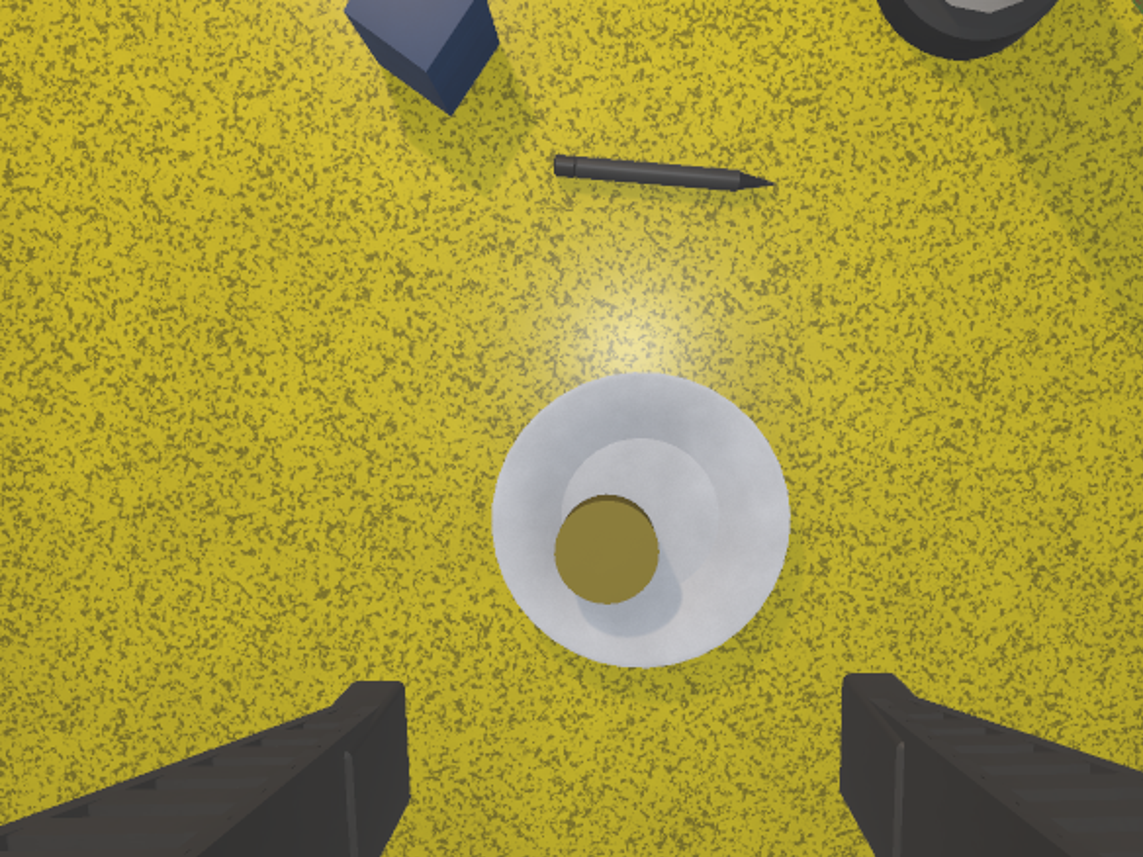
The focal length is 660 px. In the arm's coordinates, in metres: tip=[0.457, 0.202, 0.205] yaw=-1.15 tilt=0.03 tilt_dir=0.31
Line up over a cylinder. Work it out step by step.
Cylinder: pixel (607, 550)
Going straight down, the gripper lands at: (620, 530)
Error right in the picture ≈ -0.005 m
Error up in the picture ≈ -0.010 m
Picture right, in the arm's axes = (cos(yaw), sin(yaw)) = (cos(-1.15), sin(-1.15)) = (0.408, -0.913)
Picture up, in the arm's axes = (-sin(yaw), cos(yaw)) = (0.913, 0.408)
Move = error right × picture right + error up × picture up = -0.005 × (0.408, -0.913) + (-0.010) × (0.913, 0.408) = (-0.011, 0.000) m
Target = tip + move = (0.457, 0.202) + (-0.011, 0.000) = (0.446, 0.202) m
Distance to move = √((-0.011)² + 0.000²) = 0.011 m
Lined up to begin with (within 0.02 m)? 0.011 < 0.02, so yes
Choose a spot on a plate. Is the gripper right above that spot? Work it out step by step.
Plate: pixel (685, 496)
Going straight down, the gripper lands at: (620, 530)
Error right in the picture ≈ 0.033 m
Error up in the picture ≈ 0.012 m
Picture right, in the arm's axes = (cos(yaw), sin(yaw)) = (cos(-1.15), sin(-1.15)) = (0.408, -0.913)
Picture up, in the arm's axes = (-sin(yaw), cos(yaw)) = (0.913, 0.408)
Move = error right × picture right + error up × picture up = 0.033 × (0.408, -0.913) + 0.012 × (0.913, 0.408) = (0.024, -0.025) m
Target = tip + move = (0.457, 0.202) + (0.024, -0.025) = (0.481, 0.177) m
Distance to move = √(0.024² + (-0.025)²) = 0.035 m
Lined up (within 0.02 m)? 0.035 ≥ 0.02, so no
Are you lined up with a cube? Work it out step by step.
Cube: pixel (429, 44)
Going straight down, the gripper lands at: (620, 530)
Error right in the picture ≈ -0.076 m
Error up in the picture ≈ 0.206 m
Picture right, in the arm's axes = (cos(yaw), sin(yaw)) = (cos(-1.15), sin(-1.15)) = (0.408, -0.913)
Picture up, in the arm's axes = (-sin(yaw), cos(yaw)) = (0.913, 0.408)
Move = error right × picture right + error up × picture up = -0.076 × (0.408, -0.913) + 0.206 × (0.913, 0.408) = (0.157, 0.153) m
Target = tip + move = (0.457, 0.202) + (0.157, 0.153) = (0.614, 0.355) m
Distance to move = √(0.157² + 0.153²) = 0.219 m
Lined up (within 0.02 m)? 0.219 ≥ 0.02, so no
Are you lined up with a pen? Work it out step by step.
Pen: pixel (656, 173)
Going straight down, the gripper lands at: (620, 530)
Error right in the picture ≈ 0.019 m
Error up in the picture ≈ 0.166 m
Picture right, in the arm's axes = (cos(yaw), sin(yaw)) = (cos(-1.15), sin(-1.15)) = (0.408, -0.913)
Picture up, in the arm's axes = (-sin(yaw), cos(yaw)) = (0.913, 0.408)
Move = error right × picture right + error up × picture up = 0.019 × (0.408, -0.913) + 0.166 × (0.913, 0.408) = (0.159, 0.050) m
Target = tip + move = (0.457, 0.202) + (0.159, 0.050) = (0.616, 0.252) m
Distance to move = √(0.159² + 0.050²) = 0.167 m
Lined up (within 0.02 m)? 0.167 ≥ 0.02, so no
